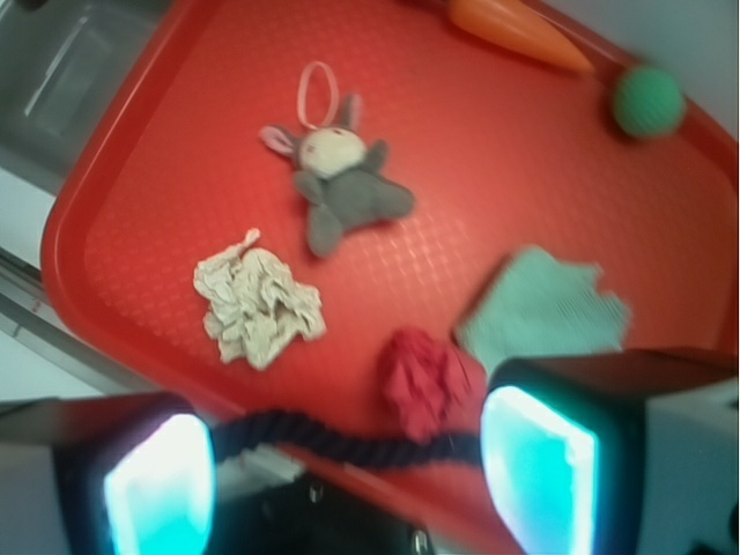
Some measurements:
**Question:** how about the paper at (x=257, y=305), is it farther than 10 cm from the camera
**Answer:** yes

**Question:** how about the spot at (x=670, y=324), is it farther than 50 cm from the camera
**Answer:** no

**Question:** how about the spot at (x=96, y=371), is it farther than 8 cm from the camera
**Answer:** yes

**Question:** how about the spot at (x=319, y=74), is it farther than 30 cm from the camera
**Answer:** no

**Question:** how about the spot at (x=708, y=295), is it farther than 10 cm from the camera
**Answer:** yes

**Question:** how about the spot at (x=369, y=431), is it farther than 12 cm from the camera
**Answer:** yes

